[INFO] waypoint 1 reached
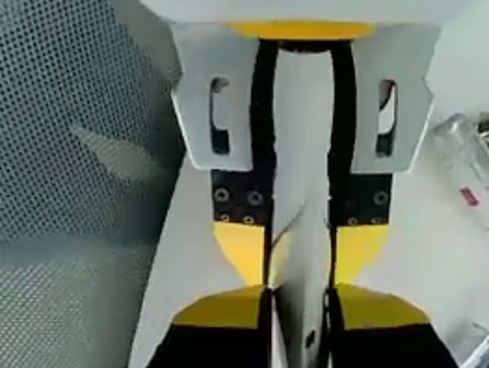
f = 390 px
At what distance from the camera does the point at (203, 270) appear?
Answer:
About 26.6 cm
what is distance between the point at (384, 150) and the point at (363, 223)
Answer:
About 3.0 cm
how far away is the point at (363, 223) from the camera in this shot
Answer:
About 14.1 cm
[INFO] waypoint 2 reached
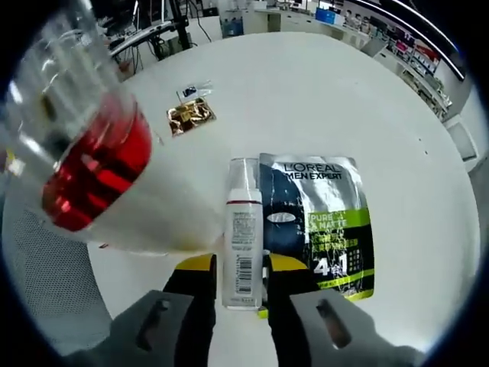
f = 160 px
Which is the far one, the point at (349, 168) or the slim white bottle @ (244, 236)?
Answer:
The point at (349, 168)
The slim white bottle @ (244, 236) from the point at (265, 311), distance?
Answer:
About 7.3 cm
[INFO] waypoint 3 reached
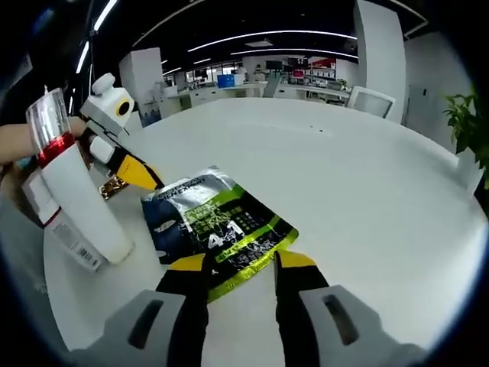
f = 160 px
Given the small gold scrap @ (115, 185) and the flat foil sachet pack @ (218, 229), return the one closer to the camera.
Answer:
The flat foil sachet pack
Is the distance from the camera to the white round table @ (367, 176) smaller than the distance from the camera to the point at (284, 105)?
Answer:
Yes
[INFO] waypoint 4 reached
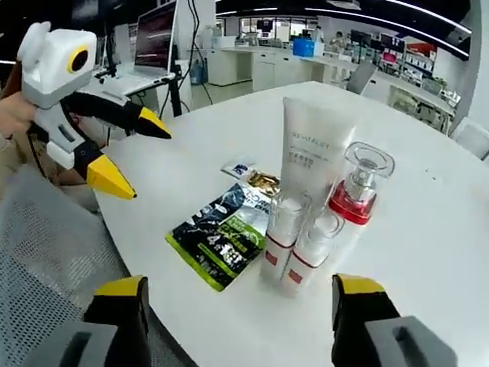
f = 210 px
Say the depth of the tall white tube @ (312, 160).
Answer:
About 15.9 cm
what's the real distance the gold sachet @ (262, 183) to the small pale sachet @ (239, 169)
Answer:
About 5.8 cm
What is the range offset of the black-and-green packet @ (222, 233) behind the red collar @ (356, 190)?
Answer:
About 13.4 cm
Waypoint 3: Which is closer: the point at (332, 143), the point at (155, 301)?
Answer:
The point at (155, 301)
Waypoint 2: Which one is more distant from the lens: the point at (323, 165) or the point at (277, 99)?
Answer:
The point at (277, 99)
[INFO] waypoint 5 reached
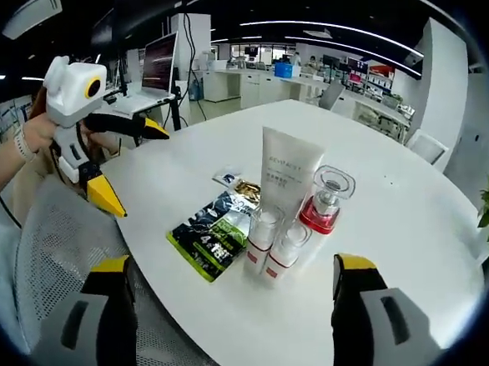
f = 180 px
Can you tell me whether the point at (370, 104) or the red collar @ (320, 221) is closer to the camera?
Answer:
The red collar @ (320, 221)
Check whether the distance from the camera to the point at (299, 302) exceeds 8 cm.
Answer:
Yes
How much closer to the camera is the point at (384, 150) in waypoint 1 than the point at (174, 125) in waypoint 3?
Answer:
38.1 cm
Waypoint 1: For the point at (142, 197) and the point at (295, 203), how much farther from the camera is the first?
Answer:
About 6.3 cm
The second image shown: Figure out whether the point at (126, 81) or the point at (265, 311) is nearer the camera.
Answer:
The point at (265, 311)
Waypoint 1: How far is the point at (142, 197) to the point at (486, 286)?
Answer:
About 27.8 cm
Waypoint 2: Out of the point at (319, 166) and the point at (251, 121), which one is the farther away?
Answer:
The point at (251, 121)
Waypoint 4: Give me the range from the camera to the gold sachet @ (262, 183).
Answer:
About 36.0 cm
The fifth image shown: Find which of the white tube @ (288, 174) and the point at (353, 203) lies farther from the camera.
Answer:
The point at (353, 203)
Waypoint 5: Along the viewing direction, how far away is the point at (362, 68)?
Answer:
About 294.5 cm
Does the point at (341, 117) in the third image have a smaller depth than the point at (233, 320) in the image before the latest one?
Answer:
No
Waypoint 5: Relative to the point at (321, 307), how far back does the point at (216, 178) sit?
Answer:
About 20.8 cm
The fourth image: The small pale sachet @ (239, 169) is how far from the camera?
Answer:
About 39.2 cm
